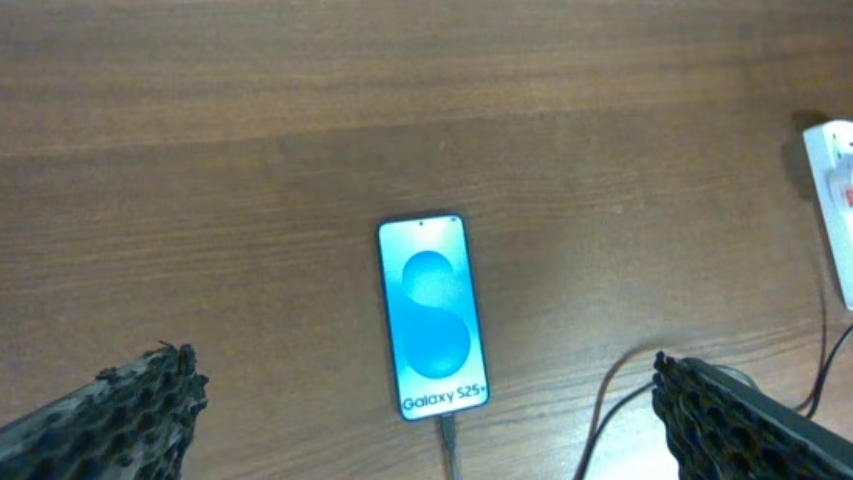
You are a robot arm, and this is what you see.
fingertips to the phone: 319 mm
